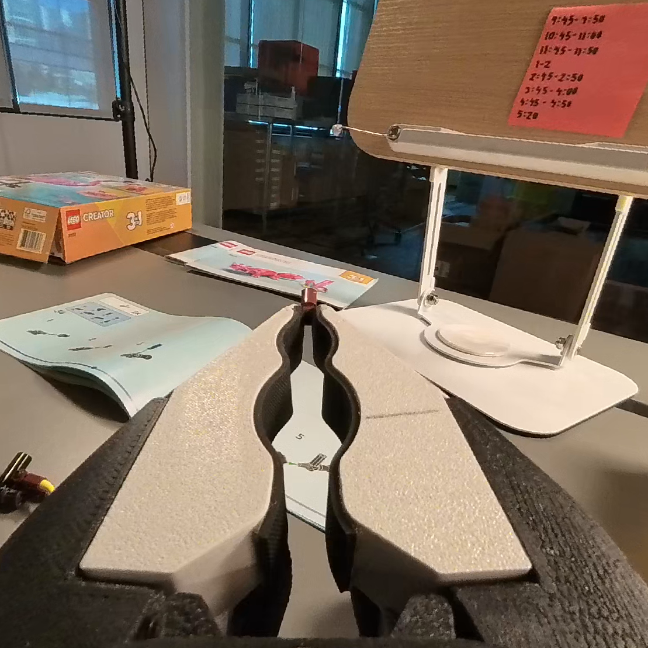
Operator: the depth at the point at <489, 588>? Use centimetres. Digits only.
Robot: 6.2
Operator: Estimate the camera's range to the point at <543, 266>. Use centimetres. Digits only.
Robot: 265.4
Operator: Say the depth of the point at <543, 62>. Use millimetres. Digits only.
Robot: 343
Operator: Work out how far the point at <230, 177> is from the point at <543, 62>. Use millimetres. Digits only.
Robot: 3853
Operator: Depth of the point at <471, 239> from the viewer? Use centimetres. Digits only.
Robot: 292.9
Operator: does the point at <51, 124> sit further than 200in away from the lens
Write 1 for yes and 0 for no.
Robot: 0
